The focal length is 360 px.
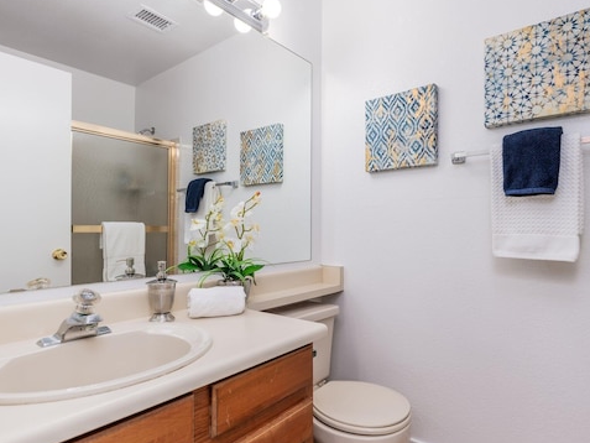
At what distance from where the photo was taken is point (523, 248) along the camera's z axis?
1215 mm

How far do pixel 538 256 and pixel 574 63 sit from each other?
26.5 inches

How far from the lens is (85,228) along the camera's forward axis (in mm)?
1185

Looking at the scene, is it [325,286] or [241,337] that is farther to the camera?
[325,286]

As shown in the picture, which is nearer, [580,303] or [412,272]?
[580,303]

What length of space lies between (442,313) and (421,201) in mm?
498

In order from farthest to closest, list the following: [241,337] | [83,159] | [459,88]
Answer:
[459,88] → [83,159] → [241,337]

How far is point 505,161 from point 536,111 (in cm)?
21

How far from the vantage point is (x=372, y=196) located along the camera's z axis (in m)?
1.73

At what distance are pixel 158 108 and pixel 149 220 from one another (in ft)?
1.32

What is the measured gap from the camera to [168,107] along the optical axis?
54.5 inches

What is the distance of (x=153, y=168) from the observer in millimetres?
1355

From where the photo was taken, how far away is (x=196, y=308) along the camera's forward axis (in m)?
1.19

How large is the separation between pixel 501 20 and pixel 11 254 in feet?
5.96

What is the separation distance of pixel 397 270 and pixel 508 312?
49cm

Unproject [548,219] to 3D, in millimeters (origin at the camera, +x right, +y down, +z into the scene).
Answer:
(885, -6, 1167)

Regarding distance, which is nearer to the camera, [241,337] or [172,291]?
[241,337]

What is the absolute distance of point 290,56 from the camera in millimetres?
1839

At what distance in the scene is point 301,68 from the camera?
189 centimetres

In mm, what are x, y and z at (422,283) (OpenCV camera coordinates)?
(569, 278, 1544)

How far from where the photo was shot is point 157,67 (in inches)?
54.5

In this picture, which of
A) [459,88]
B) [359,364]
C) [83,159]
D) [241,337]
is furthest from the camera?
[359,364]

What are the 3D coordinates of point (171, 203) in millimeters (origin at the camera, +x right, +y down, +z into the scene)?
(-448, -65, 1391)
